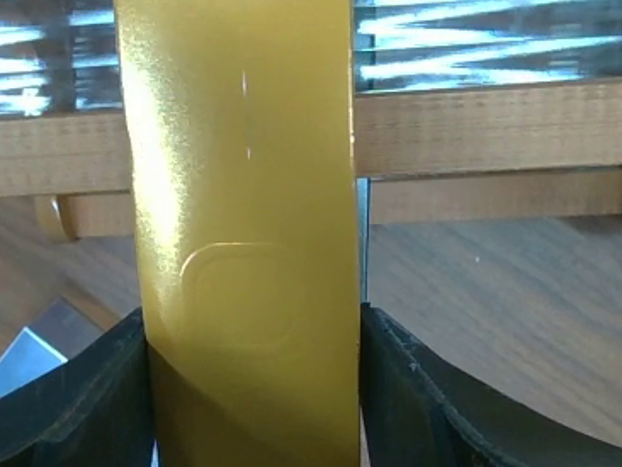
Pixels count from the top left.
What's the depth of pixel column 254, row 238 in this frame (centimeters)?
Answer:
Its depth is about 11.8 centimeters.
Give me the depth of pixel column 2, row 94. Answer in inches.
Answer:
I'd say 6.5 inches.
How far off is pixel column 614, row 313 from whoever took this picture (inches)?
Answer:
Maybe 13.2 inches.
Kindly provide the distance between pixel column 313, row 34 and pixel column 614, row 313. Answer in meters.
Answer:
They're about 0.279 meters apart.
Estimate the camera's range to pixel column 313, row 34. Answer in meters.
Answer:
Its depth is about 0.111 meters.
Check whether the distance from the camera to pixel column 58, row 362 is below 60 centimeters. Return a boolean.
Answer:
true
